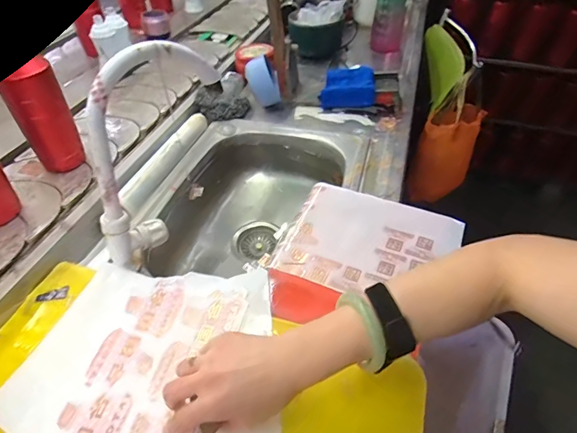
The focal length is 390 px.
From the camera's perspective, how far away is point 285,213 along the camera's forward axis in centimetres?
80.0

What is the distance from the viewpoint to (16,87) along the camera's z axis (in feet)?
1.957

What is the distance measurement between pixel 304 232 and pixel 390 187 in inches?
7.98

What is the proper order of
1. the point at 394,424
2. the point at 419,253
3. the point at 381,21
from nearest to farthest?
the point at 394,424, the point at 419,253, the point at 381,21

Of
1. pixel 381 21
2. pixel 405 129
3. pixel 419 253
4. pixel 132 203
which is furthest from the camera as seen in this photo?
pixel 381 21

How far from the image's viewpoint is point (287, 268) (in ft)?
1.817

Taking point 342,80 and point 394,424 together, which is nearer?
point 394,424

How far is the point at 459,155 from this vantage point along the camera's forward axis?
1.010 m

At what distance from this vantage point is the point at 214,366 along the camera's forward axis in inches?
14.11

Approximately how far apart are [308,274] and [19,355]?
374 millimetres

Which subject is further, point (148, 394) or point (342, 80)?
point (342, 80)

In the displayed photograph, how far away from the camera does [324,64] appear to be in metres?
1.089

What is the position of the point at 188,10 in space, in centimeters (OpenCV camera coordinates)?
(-33.5, -69.1, 129.7)

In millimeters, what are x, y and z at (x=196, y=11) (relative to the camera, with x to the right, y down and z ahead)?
(-310, -688, 1298)

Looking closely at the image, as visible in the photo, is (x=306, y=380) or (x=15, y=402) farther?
(x=15, y=402)

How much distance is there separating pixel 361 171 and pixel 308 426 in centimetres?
44.5

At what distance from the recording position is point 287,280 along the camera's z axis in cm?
53.4

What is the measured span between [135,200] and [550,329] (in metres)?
0.596

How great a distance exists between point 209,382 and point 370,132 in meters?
0.638

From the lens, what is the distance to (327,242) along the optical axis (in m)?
0.584

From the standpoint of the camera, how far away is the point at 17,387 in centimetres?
44.1

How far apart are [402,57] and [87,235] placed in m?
0.941

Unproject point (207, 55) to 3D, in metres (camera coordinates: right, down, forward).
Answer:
(-0.232, -0.463, 1.113)
